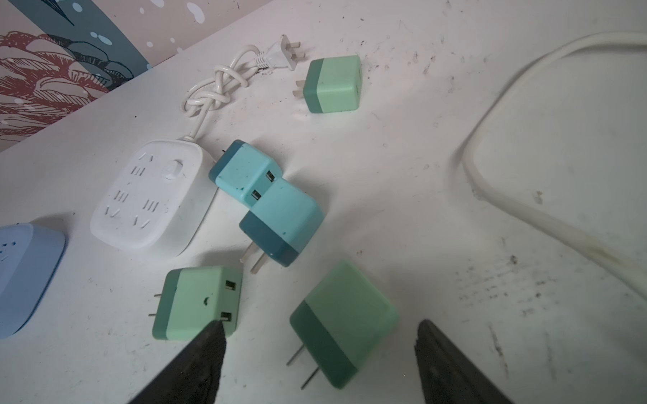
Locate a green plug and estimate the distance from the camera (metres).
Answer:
[343, 325], 0.125 metres

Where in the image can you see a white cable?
(499, 205)

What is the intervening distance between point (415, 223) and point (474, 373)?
9.7 cm

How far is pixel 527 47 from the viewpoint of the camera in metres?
0.19

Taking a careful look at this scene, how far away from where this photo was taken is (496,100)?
0.585ft

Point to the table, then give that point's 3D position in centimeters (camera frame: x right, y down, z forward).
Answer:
(424,132), at (7.7, -5.0, 18.4)

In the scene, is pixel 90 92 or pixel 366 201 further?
pixel 90 92

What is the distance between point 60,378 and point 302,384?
20.1 centimetres

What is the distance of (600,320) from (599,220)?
0.161 ft

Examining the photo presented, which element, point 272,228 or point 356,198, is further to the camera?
point 356,198

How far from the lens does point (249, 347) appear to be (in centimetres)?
15.8

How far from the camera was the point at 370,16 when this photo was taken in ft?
0.86

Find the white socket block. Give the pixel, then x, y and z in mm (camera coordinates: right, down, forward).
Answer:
(148,195), at (-147, -6, 201)

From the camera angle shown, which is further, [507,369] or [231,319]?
[231,319]

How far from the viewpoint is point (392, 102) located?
205 mm

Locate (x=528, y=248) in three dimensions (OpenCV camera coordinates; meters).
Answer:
(0.113, 0.024, 0.136)

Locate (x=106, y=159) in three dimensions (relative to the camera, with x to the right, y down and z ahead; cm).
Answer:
(-27.5, -5.1, 30.1)

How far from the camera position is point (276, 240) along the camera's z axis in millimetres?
153

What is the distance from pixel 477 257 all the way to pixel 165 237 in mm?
214

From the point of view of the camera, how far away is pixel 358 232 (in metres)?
0.17

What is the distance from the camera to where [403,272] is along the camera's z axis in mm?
149
